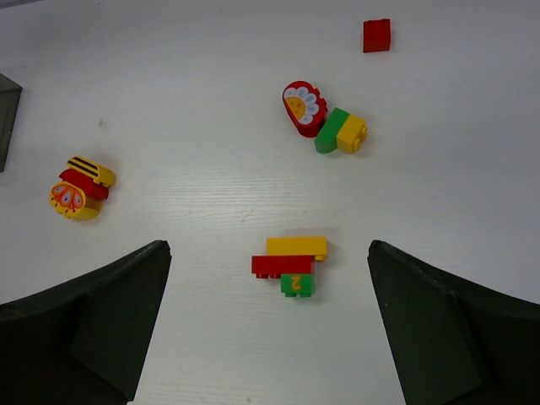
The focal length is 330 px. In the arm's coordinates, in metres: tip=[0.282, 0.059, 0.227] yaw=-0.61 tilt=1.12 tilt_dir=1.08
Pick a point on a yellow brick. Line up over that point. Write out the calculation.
Yellow brick: pixel (299, 245)
Going straight down, the gripper lands at: (319, 271)
Gap right in the picture ≈ -0.016 m
Gap up in the picture ≈ 0.025 m
Picture right, in the arm's axes = (cos(yaw), sin(yaw)) = (cos(-0.61), sin(-0.61)) = (0.820, -0.573)
Picture up, in the arm's axes = (-sin(yaw), cos(yaw)) = (0.573, 0.820)
Move = gap right × picture right + gap up × picture up = -0.016 × (0.820, -0.573) + 0.025 × (0.573, 0.820) = (0.001, 0.030) m
Target = tip + move = (0.282, 0.059) + (0.001, 0.030) = (0.283, 0.089) m
Length of the move = √(0.001² + 0.030²) = 0.030 m
Lined up before the move (within 0.02 m)? 0.030 ≥ 0.02, so no
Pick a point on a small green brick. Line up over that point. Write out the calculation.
Small green brick: pixel (325, 141)
Going straight down, the gripper lands at: (319, 271)
Gap right in the picture ≈ 0.015 m
Gap up in the picture ≈ 0.139 m
Picture right, in the arm's axes = (cos(yaw), sin(yaw)) = (cos(-0.61), sin(-0.61)) = (0.820, -0.573)
Picture up, in the arm's axes = (-sin(yaw), cos(yaw)) = (0.573, 0.820)
Move = gap right × picture right + gap up × picture up = 0.015 × (0.820, -0.573) + 0.139 × (0.573, 0.820) = (0.092, 0.105) m
Target = tip + move = (0.282, 0.059) + (0.092, 0.105) = (0.374, 0.164) m
Length of the move = √(0.092² + 0.105²) = 0.140 m
Lined up before the move (within 0.02 m)? 0.140 ≥ 0.02, so no
